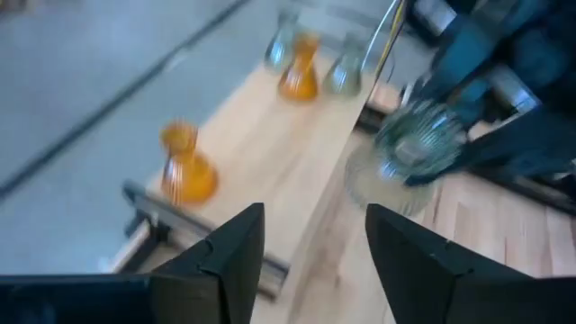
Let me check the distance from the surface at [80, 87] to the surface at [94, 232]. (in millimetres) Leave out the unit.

1019

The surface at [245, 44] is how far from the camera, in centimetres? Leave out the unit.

224.9

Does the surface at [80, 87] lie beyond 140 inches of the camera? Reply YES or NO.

NO

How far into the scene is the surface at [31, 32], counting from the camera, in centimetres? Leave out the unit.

202.2

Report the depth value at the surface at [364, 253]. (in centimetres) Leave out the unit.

49.2

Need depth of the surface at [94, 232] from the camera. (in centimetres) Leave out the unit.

130.8

